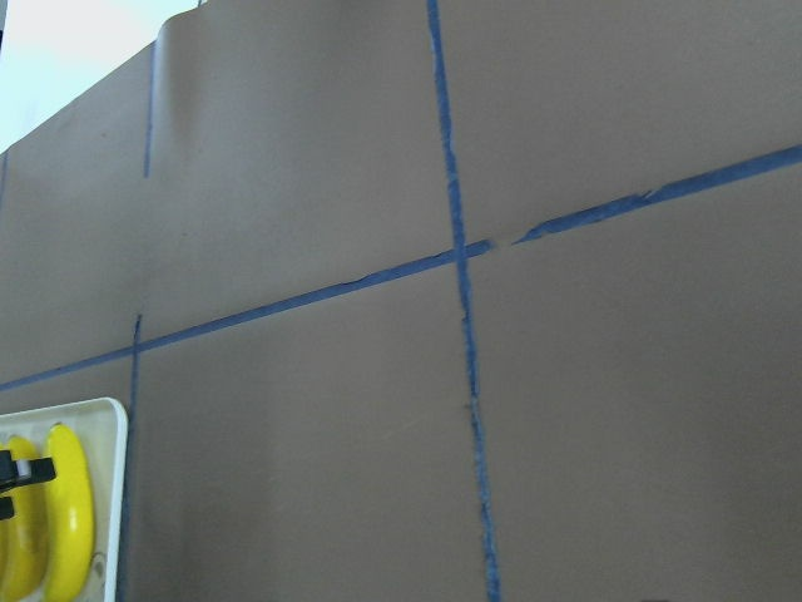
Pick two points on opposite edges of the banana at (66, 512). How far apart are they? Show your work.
True span ≈ 5.1 cm
Endpoints: (46, 512), (93, 512)
Span in pixels = 93 − 46 = 47 px
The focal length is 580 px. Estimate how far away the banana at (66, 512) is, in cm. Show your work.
Distance = focal length × true span / span in pixels = 580 × 5.1 / 47 = 62.9 cm
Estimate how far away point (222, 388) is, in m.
0.540
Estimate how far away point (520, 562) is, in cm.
35.6
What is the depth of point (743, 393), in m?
0.308
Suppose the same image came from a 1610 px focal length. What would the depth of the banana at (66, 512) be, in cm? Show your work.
Distance = focal length × true span / span in pixels = 1610 × 5.1 / 47 = 174.7 cm
